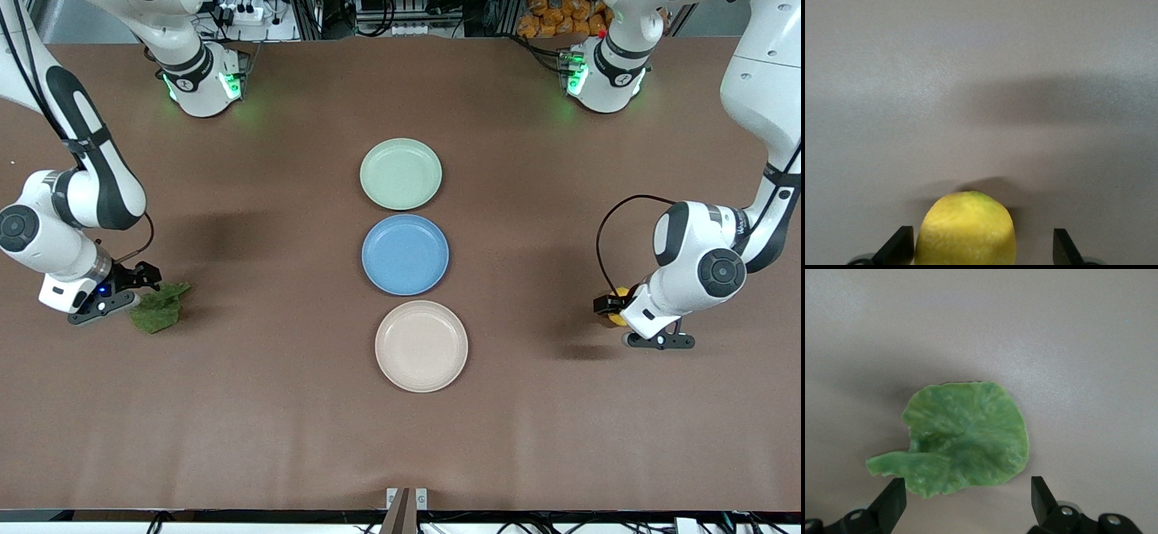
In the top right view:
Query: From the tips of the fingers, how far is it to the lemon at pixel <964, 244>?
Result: 44 mm
